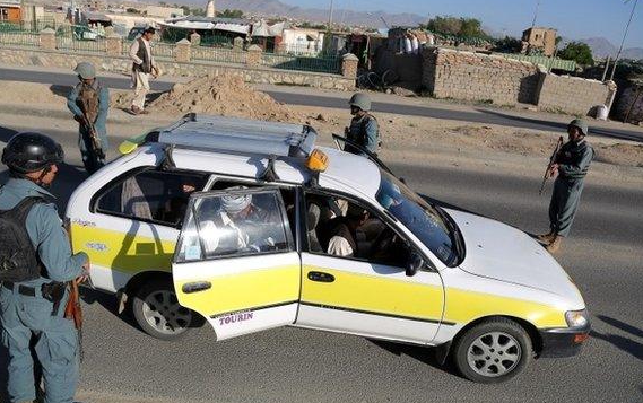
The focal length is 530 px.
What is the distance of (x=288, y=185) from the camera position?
4.29 meters

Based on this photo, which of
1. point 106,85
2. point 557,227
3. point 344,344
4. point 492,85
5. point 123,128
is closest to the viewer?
point 344,344

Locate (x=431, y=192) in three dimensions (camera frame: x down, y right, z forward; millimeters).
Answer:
(-172, 2069, 10026)

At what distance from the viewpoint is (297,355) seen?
4685mm

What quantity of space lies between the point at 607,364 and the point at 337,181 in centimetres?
313

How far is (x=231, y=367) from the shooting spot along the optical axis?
14.5ft

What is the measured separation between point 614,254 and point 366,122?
4.09 meters

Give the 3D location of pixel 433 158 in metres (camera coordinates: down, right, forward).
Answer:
(-1.04, 2.71, 12.87)

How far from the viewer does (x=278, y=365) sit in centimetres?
453

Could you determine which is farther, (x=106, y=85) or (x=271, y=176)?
(x=106, y=85)

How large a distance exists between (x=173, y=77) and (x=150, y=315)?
23.1m

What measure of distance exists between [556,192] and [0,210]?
23.3 feet

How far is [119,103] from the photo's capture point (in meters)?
15.5

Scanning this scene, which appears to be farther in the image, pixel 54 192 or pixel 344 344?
pixel 54 192

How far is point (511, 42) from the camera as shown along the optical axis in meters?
41.1

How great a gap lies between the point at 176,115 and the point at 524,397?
12.3 m

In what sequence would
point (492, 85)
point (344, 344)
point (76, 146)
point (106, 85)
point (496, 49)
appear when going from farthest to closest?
point (496, 49), point (492, 85), point (106, 85), point (76, 146), point (344, 344)

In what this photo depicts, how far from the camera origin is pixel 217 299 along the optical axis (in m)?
4.03

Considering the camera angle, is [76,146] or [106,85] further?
[106,85]

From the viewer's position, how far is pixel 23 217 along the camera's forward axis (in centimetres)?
303

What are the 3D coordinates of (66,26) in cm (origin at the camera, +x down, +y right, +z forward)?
(-873, -1273, 2608)

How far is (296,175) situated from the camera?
4339 millimetres

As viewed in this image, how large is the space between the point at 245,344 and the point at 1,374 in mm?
1923
